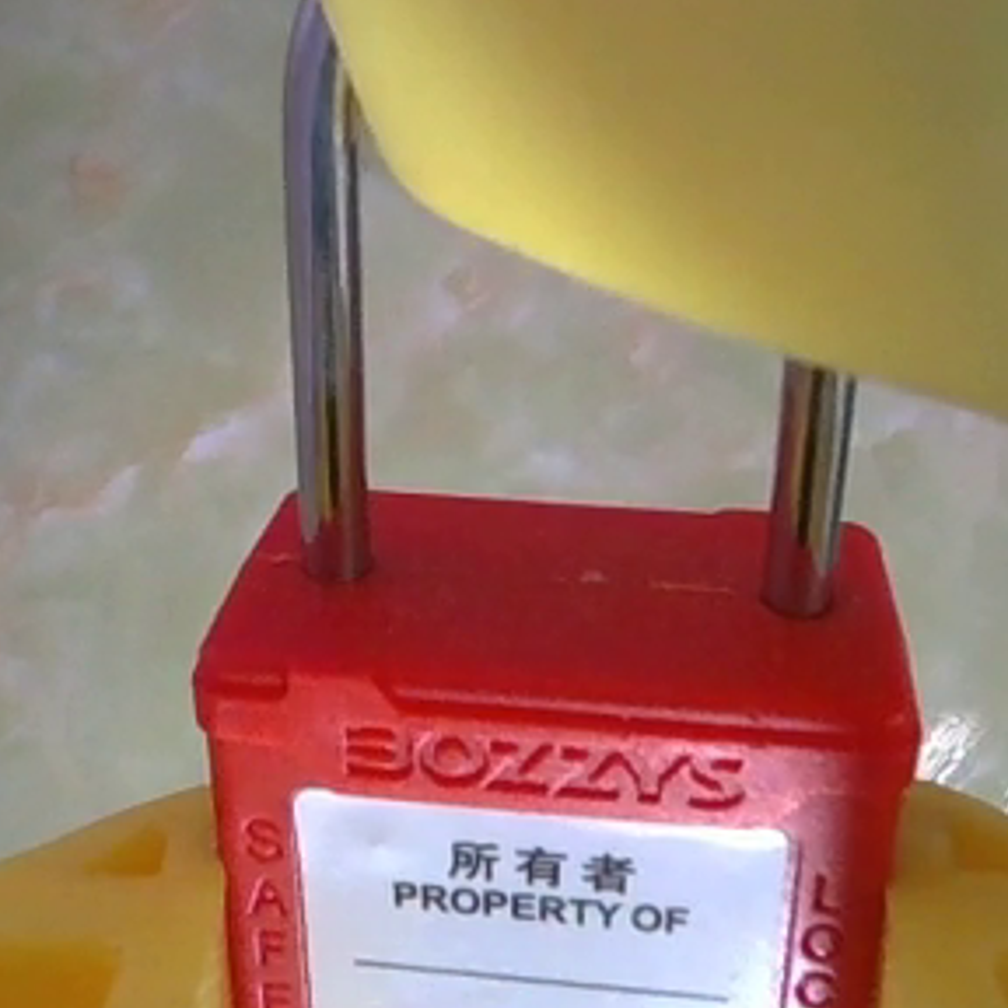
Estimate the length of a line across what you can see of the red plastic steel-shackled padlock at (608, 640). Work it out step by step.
Real size: about 3.8 cm
Endpoints: (234, 584), (913, 687)
Size in pixels = sqrt((913 - 234)^2 + (687 - 584)^2) = 687 px
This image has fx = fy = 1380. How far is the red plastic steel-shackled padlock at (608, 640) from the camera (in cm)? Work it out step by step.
Distance = focal length * real size / size in pixels = 1380 * 3.8 / 687 = 7.6 cm
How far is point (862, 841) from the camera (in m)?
0.072
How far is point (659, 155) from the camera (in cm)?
5.2
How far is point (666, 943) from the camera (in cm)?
7.5
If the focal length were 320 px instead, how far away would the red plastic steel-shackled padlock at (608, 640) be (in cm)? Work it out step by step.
Distance = focal length * real size / size in pixels = 320 * 3.8 / 687 = 1.8 cm
